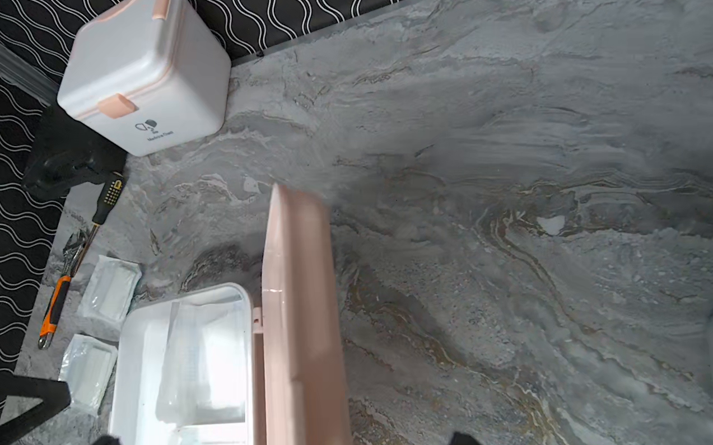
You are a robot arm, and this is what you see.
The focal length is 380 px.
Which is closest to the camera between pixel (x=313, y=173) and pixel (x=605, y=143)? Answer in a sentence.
Of pixel (x=313, y=173) and pixel (x=605, y=143), nearest the camera position is pixel (x=605, y=143).

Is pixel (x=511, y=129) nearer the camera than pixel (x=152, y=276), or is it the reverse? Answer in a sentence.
From the camera's viewpoint, the closer of pixel (x=511, y=129) and pixel (x=152, y=276) is pixel (x=511, y=129).

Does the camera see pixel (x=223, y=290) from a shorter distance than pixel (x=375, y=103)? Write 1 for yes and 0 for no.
1

